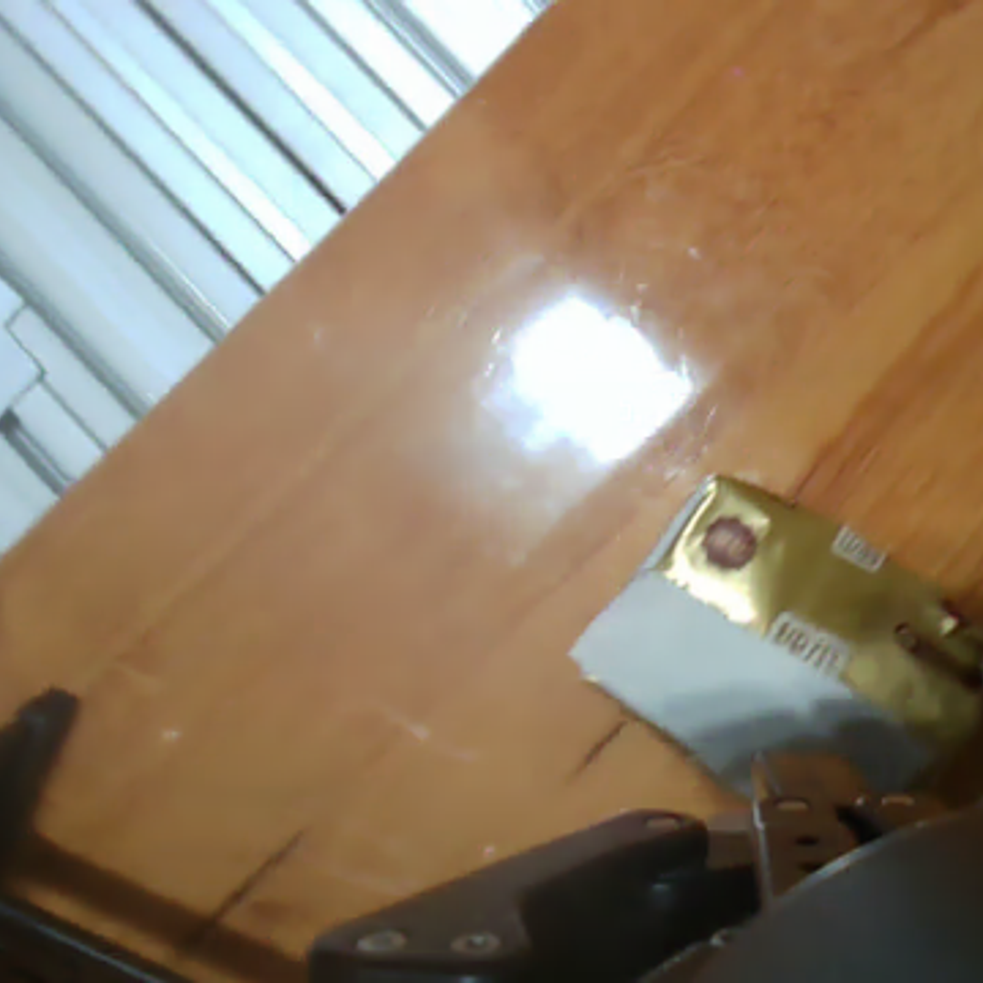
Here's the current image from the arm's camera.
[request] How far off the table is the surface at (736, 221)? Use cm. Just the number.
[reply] 0.0
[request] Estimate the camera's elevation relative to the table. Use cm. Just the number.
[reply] 48.4
